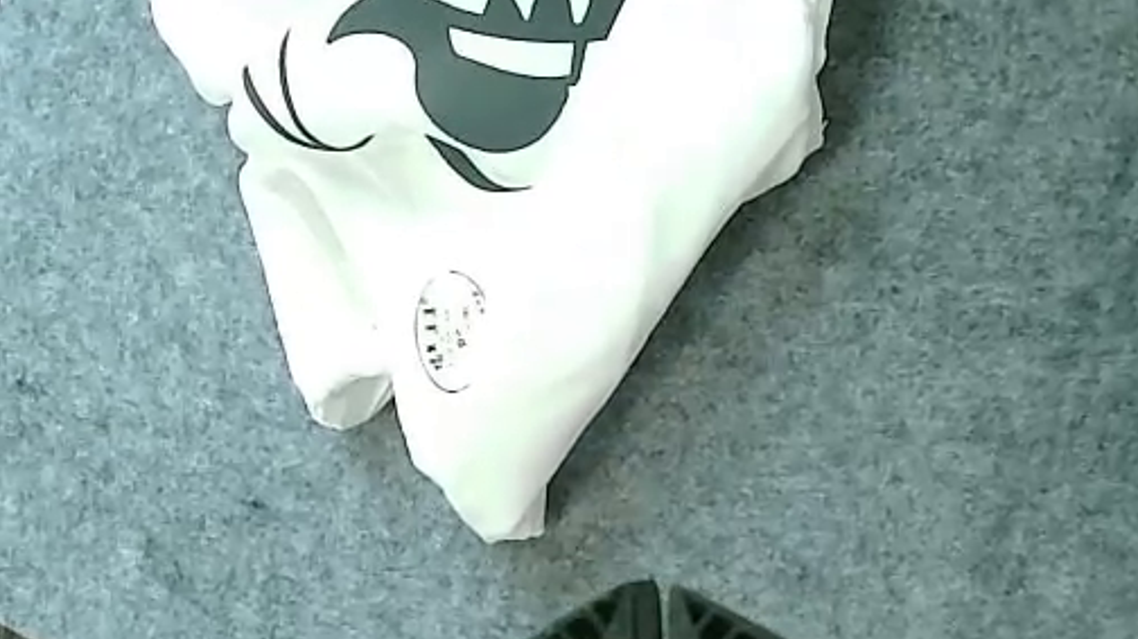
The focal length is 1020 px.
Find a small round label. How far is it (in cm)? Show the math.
Pixel: (452, 301)
Opposite edges: (437, 385), (456, 271)
Span in the image = √((456 − 437)² + (385 − 271)²) = 116 px
Real span ≈ 2.5 cm
Distance = focal length × real span ÷ span in the image = 1020 × 2.5 ÷ 116 = 22.0 cm
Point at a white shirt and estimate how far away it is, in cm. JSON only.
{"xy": [506, 104], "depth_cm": 21.2}
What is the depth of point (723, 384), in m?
0.23
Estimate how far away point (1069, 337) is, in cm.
20.9
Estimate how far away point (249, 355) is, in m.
0.26
